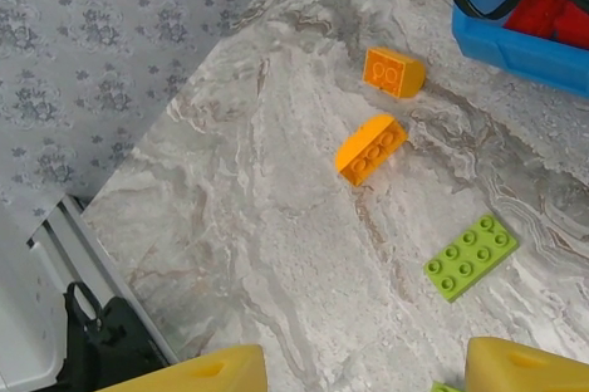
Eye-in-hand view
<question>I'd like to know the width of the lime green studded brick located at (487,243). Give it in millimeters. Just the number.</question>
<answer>32</answer>
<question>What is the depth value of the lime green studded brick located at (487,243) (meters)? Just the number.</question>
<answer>0.342</answer>
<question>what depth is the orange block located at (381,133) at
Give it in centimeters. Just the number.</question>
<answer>40.1</answer>
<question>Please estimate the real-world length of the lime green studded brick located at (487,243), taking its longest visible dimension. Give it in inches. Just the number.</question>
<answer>2.4</answer>
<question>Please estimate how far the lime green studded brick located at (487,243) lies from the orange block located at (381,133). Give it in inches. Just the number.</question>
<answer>4.9</answer>
